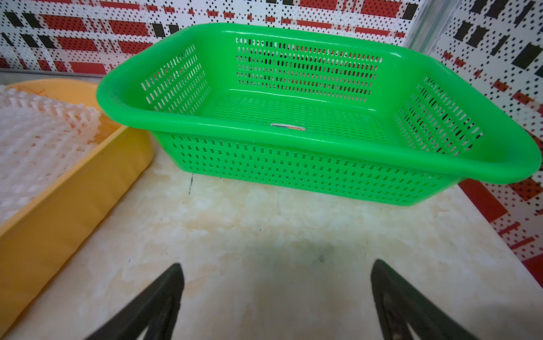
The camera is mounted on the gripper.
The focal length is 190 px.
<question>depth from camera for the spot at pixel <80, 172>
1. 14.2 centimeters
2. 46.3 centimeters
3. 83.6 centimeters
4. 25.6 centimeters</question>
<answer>1</answer>
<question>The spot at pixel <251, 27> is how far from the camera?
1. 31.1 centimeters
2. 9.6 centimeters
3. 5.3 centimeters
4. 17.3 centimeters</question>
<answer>1</answer>
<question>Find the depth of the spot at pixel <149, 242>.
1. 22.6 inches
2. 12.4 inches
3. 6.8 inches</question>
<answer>3</answer>
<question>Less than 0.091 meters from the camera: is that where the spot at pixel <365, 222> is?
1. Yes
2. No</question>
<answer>2</answer>
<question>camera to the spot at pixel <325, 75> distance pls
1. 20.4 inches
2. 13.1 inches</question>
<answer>2</answer>
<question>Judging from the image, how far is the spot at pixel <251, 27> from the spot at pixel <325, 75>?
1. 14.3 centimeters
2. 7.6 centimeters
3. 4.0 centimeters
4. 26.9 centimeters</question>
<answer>1</answer>
